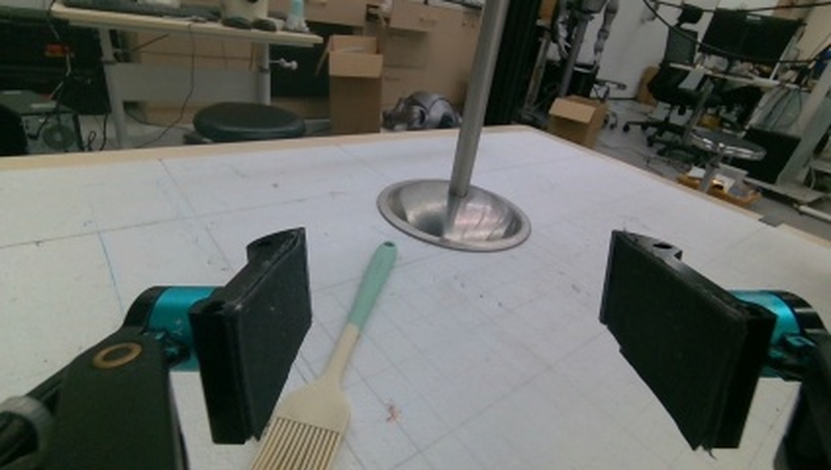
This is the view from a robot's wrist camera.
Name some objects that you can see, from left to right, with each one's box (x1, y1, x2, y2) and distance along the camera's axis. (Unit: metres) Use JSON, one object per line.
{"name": "white desk", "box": [0, 127, 831, 470], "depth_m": 0.250}
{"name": "white desk", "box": [51, 2, 321, 149], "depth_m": 1.727}
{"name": "black round stool", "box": [194, 102, 306, 143], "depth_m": 1.181}
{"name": "cardboard box", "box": [323, 35, 384, 135], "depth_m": 2.220}
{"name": "metal pole stand", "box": [378, 0, 531, 253], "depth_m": 0.394}
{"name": "cardboard box", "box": [549, 96, 608, 149], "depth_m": 2.803}
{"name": "black office chair", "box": [623, 6, 721, 147], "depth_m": 3.598}
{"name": "cardboard box", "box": [635, 67, 659, 106], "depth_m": 4.086}
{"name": "white desk", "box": [670, 63, 800, 90], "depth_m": 3.193}
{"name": "cardboard box", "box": [676, 174, 762, 208], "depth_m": 2.529}
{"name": "black round stool", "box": [690, 127, 766, 192], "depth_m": 1.983}
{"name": "computer monitor", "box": [700, 8, 802, 67], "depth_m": 2.983}

